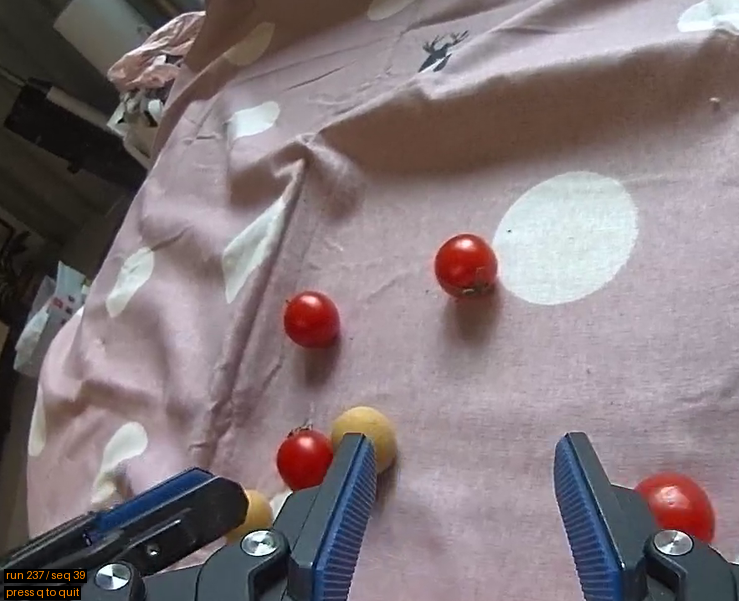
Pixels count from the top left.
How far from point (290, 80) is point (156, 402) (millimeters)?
Roughly 312 millimetres
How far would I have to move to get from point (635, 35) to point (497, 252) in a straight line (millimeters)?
Roughly 160 millimetres
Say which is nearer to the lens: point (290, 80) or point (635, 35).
Point (635, 35)
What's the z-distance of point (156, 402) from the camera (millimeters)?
Roughly 331 millimetres
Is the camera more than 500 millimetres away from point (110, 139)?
Yes
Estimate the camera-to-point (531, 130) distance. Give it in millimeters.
Roughly 243 millimetres
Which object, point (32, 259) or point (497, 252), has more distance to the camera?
Point (32, 259)
